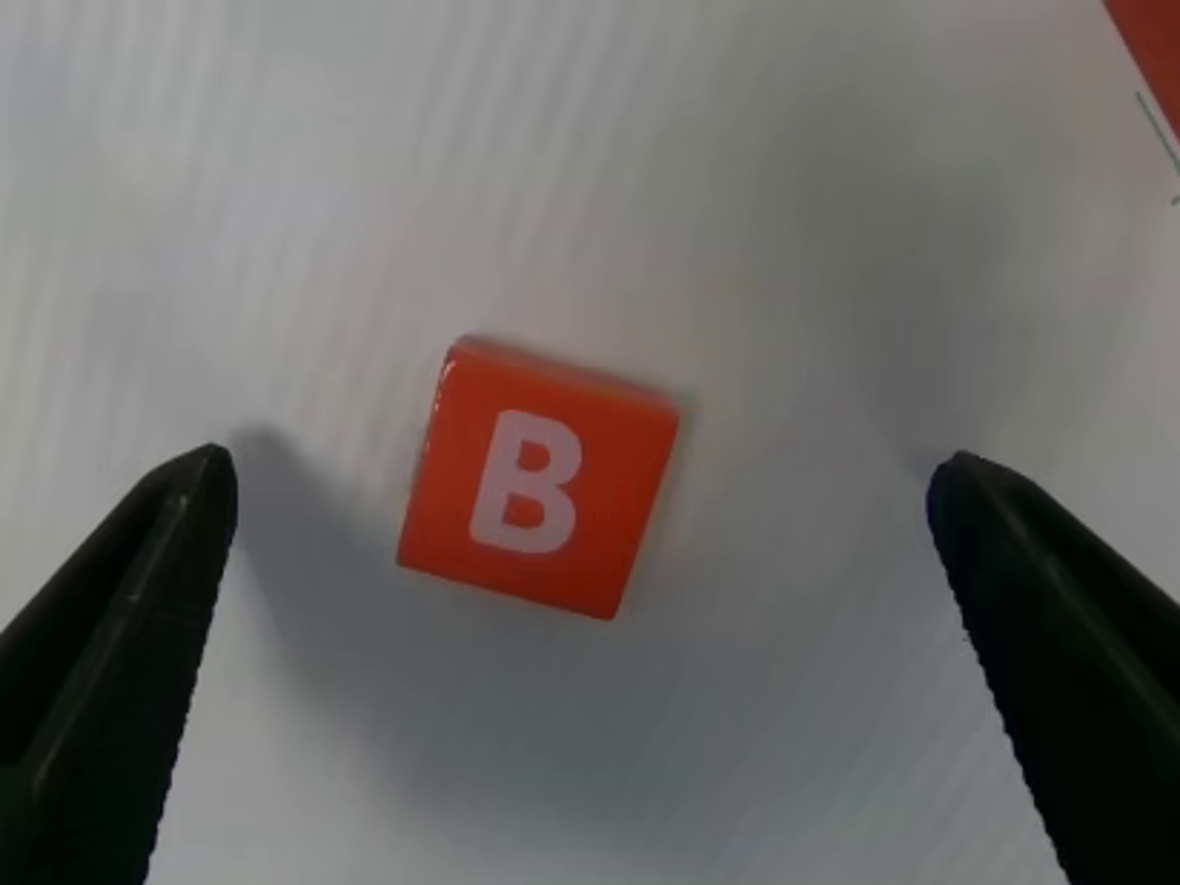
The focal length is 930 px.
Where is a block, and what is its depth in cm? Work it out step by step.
Pixel: (551, 439)
Edge pixels: (425, 448), (649, 511)
Apparent size = √((649 - 425)² + (511 - 448)²) = 233 px
Real size ≈ 2.9 cm
Distance = focal length · real size / apparent size = 930 · 2.9 / 233 = 11.6 cm
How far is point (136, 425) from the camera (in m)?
0.13
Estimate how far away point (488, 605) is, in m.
0.14
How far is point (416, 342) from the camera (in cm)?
12.5
